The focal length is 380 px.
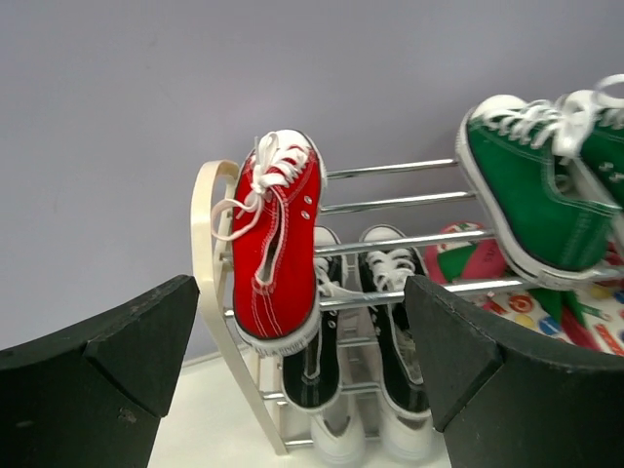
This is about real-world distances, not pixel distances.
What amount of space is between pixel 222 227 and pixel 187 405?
430mm

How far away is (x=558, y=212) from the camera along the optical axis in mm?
273

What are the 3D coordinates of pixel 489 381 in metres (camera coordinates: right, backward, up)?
(0.037, -0.080, -0.030)

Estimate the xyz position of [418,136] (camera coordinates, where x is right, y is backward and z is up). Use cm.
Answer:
(12.9, -47.2, 12.7)

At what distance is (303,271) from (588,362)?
210 millimetres

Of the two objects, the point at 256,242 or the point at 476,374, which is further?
the point at 256,242

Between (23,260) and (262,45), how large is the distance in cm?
36.5

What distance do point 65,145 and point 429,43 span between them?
0.38 metres

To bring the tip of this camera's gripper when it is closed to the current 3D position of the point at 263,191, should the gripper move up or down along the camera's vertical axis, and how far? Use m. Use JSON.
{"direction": "up", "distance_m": 0.052}

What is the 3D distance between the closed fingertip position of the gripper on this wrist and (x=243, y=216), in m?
0.16

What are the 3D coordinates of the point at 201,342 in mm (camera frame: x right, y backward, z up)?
(-193, -648, -176)

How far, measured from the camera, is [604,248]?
265 millimetres

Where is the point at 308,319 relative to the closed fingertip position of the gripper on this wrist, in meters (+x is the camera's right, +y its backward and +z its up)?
(0.002, -0.110, -0.038)

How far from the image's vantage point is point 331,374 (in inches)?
14.88

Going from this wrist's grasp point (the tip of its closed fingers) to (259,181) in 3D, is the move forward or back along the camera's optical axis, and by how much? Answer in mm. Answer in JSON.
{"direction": "forward", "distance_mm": 131}

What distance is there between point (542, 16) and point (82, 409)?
1.700 feet

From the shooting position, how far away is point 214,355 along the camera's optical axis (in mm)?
665

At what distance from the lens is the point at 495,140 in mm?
367

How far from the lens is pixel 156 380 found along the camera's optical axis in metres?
0.11

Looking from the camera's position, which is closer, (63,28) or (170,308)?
(170,308)

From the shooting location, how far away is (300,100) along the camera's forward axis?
1.321 feet

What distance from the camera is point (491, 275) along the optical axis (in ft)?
1.34

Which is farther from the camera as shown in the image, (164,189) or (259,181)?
(164,189)

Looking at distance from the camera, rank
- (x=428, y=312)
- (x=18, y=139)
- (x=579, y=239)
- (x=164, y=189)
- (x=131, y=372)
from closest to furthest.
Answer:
(x=131, y=372) < (x=428, y=312) < (x=579, y=239) < (x=18, y=139) < (x=164, y=189)

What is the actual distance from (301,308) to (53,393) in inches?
7.42

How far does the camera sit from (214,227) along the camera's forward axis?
0.997 feet

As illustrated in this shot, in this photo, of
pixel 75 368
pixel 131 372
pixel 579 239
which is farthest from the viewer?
pixel 579 239
